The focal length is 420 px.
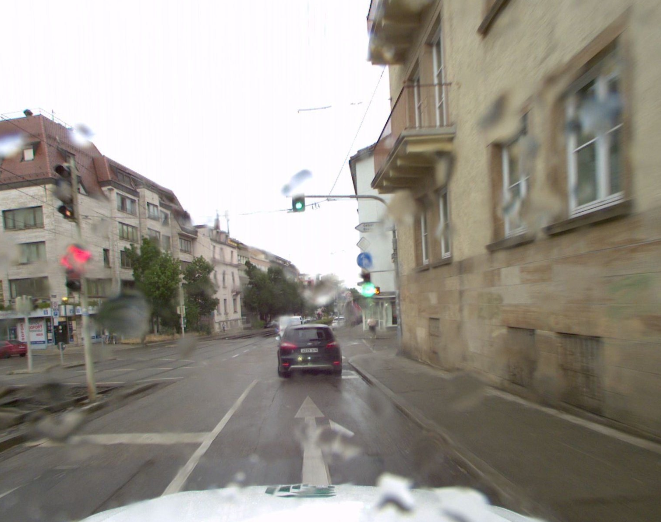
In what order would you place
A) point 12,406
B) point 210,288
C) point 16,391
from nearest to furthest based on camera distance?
point 12,406, point 16,391, point 210,288

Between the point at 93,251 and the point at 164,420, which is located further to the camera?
the point at 93,251

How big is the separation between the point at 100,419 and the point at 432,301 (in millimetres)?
8315

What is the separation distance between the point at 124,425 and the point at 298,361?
5145 mm

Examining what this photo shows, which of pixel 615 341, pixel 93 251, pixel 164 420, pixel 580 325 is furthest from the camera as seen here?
pixel 93 251

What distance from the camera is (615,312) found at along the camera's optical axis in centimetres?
497

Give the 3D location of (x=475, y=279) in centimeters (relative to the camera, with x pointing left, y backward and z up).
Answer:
(-284, -877, -42)

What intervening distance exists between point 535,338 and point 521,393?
1.02m

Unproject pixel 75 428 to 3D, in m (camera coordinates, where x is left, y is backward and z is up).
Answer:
(4.00, -6.05, -2.57)

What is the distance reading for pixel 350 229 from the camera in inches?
622

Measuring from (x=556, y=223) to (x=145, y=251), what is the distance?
43610 millimetres

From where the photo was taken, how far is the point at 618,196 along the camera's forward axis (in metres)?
5.02

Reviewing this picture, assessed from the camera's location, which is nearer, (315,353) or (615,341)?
(615,341)

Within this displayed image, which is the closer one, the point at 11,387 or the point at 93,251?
the point at 11,387

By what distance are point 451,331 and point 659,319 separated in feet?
19.3

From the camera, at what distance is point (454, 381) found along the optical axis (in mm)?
8761

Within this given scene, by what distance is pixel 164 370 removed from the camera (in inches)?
601

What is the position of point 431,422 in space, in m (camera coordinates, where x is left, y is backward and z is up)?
(-1.34, -5.57, -2.15)

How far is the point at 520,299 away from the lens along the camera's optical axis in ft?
23.0

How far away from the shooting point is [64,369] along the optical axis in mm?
16967

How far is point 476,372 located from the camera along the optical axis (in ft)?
28.5

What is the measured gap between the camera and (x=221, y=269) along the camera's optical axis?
6613 cm

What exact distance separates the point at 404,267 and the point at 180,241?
50390 millimetres
